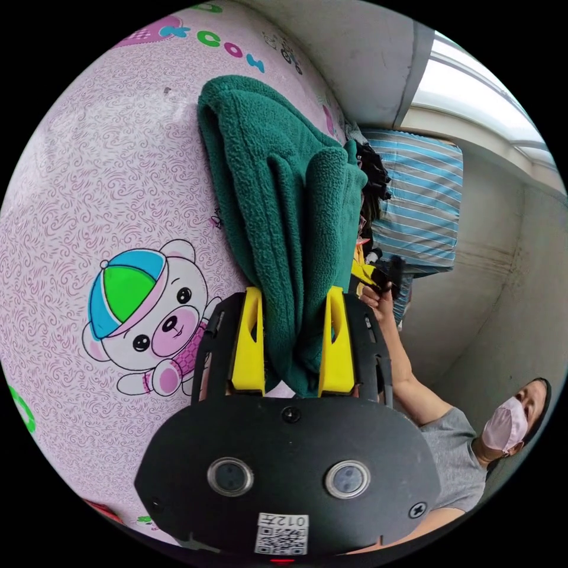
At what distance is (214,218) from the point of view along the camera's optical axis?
143 mm

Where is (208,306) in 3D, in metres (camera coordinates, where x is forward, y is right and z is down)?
(0.153, -0.077, 0.016)

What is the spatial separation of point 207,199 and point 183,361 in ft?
0.512

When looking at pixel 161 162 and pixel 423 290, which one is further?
pixel 423 290

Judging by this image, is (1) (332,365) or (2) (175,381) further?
(2) (175,381)

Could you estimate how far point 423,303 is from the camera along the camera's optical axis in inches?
86.92

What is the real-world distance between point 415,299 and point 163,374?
10.017 feet

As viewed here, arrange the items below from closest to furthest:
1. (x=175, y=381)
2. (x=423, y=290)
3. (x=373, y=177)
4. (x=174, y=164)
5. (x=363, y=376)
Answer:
(x=363, y=376)
(x=174, y=164)
(x=175, y=381)
(x=373, y=177)
(x=423, y=290)

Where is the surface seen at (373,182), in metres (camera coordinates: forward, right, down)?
(0.849, 0.549, -0.684)

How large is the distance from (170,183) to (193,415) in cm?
15.3

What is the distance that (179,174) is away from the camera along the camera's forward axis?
0.333 ft

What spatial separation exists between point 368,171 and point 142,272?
122.5 cm

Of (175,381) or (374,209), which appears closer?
(175,381)

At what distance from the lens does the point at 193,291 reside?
0.136 metres

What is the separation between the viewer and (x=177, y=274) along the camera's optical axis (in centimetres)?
12.0

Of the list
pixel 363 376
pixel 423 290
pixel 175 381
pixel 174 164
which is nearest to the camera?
pixel 363 376

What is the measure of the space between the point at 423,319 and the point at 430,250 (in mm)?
1762

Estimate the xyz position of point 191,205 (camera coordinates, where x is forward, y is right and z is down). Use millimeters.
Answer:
(120, -82, -73)

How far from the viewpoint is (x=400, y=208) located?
1.178 metres

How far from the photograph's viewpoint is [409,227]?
1244mm

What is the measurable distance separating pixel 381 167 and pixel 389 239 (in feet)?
2.546

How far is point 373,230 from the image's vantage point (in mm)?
1391

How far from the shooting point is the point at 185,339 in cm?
13.5
